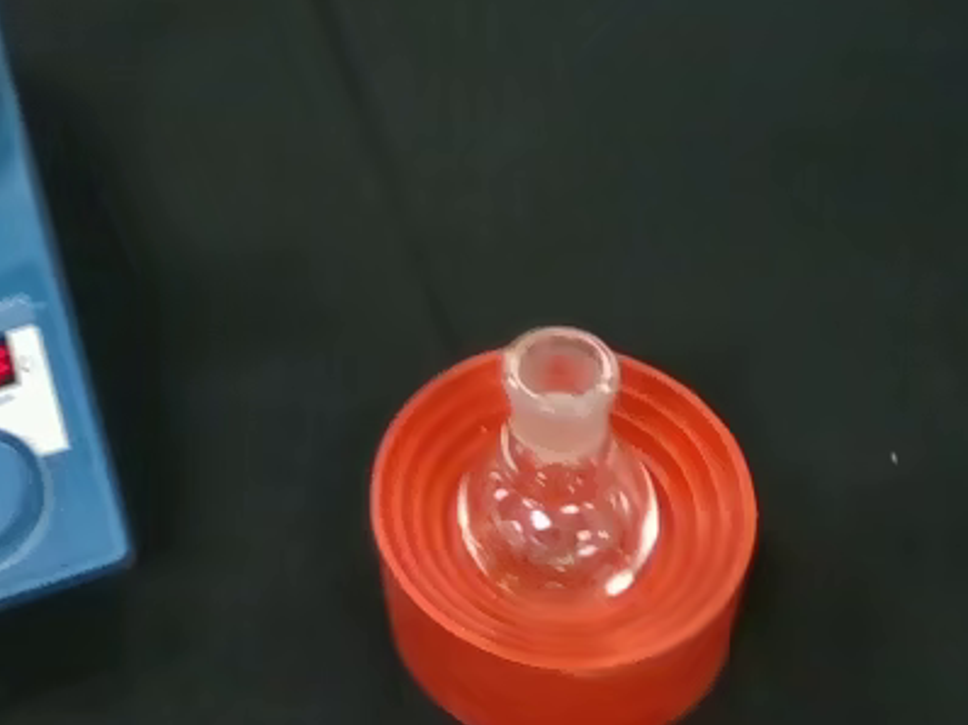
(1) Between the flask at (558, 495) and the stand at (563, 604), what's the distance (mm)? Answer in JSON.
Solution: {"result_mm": 31}
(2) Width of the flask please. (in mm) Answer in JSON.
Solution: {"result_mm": 39}
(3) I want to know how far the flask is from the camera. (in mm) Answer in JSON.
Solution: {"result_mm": 361}
